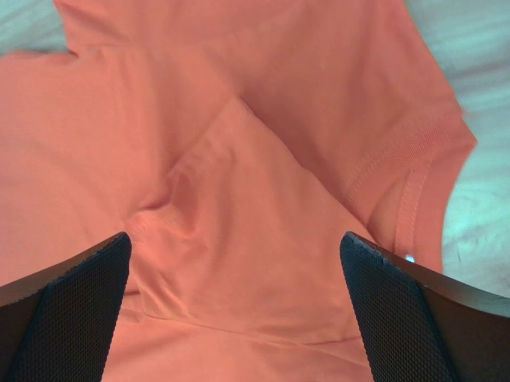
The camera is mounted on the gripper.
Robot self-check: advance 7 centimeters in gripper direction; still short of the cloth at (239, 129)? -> yes
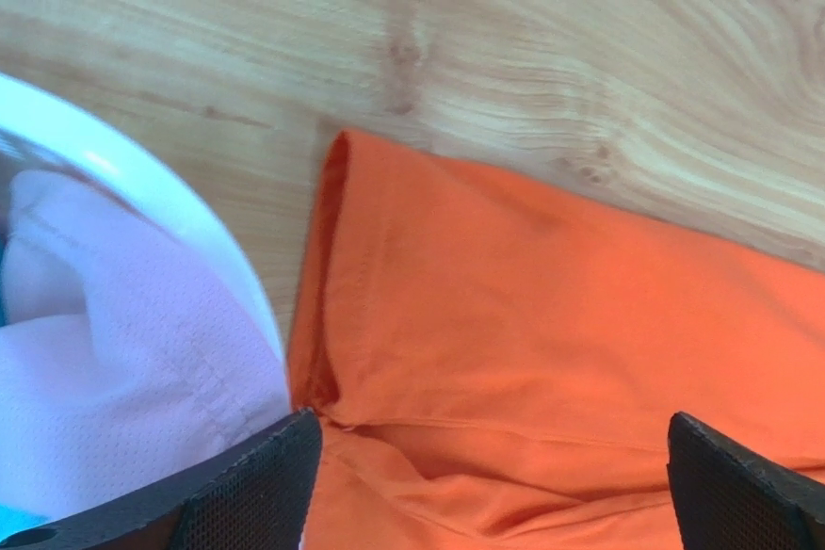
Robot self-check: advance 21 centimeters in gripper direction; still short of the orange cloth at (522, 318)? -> no
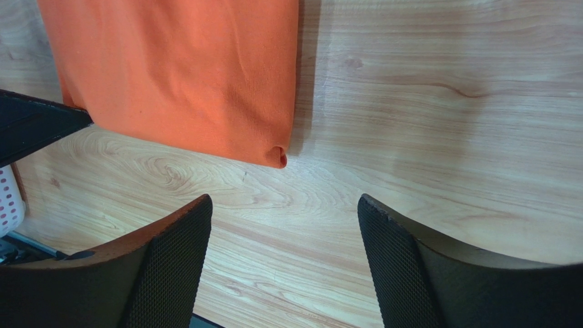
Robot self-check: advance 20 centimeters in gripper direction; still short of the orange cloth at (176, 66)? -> no
